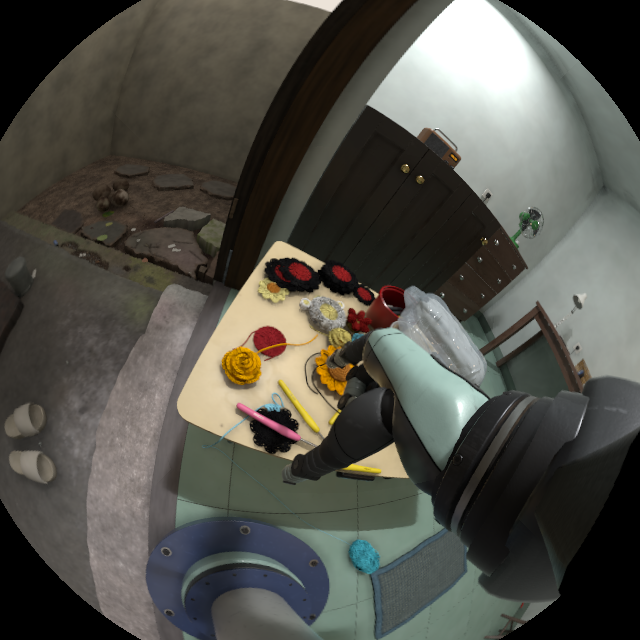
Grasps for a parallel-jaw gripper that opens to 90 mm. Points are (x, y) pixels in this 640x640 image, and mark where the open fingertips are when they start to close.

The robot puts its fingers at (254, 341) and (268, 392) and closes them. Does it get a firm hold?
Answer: No

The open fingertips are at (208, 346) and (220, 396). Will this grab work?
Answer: No

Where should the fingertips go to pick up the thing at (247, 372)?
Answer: [[215, 355], [267, 378]]

